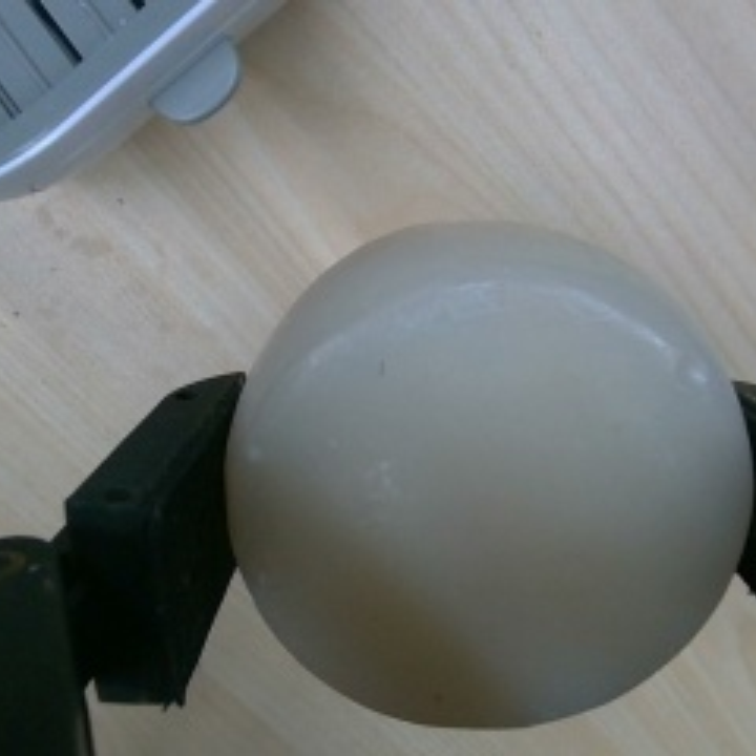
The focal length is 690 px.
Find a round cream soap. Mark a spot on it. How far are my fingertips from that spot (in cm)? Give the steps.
Where the fingertips would meet: pixel (468, 417), depth ≈ 11.2 cm
Round cream soap: pixel (492, 486), depth ≈ 7.7 cm
Ahead = object depth - fingertip depth = 7.7 - 11.2 = -3.5 cm
Right of the fingertips ≈ 0.0 cm
Down from the fingertips ≈ 0.6 cm
Total distance = sqrt(ahead^2 + right^2 + down^2) = sqrt((-3.5)^2 + 0.0^2 + 0.6^2) = 3.6 cm
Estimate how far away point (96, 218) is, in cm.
18.0
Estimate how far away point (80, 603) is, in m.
0.068
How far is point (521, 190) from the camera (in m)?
0.189
